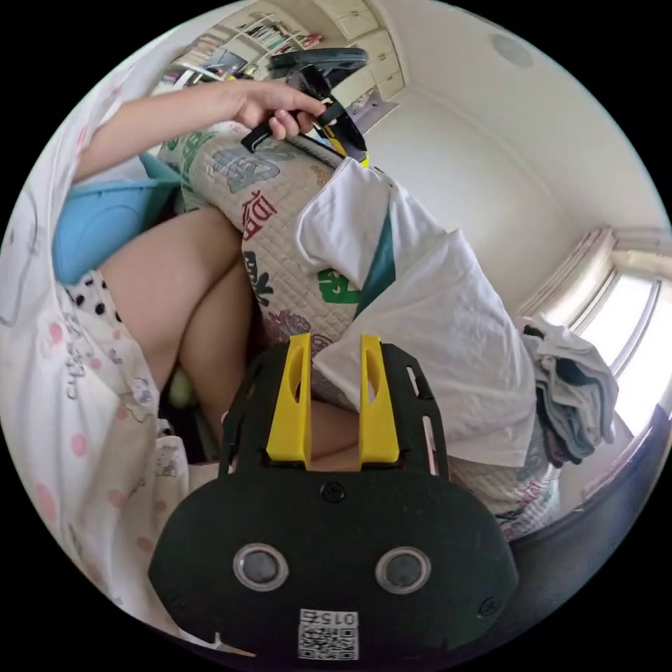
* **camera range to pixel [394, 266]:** 378 millimetres.
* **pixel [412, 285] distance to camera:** 372 millimetres.
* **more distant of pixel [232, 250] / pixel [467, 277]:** Pixel [232, 250].
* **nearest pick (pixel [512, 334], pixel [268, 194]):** Pixel [512, 334].
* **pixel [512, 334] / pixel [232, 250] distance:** 795 millimetres.
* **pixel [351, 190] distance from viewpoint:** 376 millimetres.
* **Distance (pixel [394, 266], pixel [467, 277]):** 164 millimetres.
